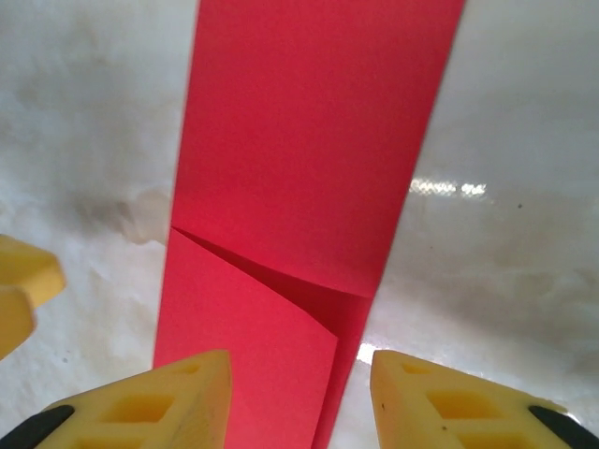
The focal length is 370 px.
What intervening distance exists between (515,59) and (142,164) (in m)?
0.145

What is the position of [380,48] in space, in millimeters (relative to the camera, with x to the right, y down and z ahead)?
(23, -52, 106)

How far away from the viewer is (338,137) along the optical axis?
0.383ft

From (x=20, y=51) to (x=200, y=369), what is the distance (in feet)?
0.717

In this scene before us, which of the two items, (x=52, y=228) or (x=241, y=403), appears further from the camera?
(x=52, y=228)

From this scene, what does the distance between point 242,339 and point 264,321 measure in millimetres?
15

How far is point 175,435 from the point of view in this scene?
57 millimetres

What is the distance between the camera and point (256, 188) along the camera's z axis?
135 mm

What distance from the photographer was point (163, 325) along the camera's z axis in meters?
0.173

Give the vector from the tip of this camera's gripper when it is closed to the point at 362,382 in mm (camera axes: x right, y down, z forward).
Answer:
(21, 17, 32)

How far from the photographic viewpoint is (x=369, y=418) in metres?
0.126

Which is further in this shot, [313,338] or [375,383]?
[313,338]

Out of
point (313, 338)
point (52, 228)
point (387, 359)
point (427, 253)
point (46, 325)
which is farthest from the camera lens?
point (46, 325)

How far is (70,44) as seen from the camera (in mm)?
177

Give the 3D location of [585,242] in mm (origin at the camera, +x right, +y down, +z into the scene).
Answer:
(70, 4, 90)

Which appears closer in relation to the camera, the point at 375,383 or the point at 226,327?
the point at 375,383

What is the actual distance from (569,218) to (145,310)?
17.2cm

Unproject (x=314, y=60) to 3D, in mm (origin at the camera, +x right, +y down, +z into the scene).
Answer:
(5, -54, 117)

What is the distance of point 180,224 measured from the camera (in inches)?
6.18

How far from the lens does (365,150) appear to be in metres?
0.113

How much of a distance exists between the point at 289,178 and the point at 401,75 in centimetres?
4.8

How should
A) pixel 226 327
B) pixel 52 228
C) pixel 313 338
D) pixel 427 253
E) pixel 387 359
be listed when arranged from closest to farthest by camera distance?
pixel 387 359 → pixel 427 253 → pixel 313 338 → pixel 226 327 → pixel 52 228

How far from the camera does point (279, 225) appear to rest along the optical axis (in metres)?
0.132

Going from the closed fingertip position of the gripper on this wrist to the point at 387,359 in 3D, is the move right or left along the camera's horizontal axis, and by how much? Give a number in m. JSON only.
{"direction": "right", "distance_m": 0.019}

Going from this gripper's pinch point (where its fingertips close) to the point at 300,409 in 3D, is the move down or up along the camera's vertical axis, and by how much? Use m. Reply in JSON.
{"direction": "down", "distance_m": 0.034}

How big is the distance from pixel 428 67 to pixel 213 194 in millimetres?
88

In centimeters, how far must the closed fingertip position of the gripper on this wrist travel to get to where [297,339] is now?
4.3
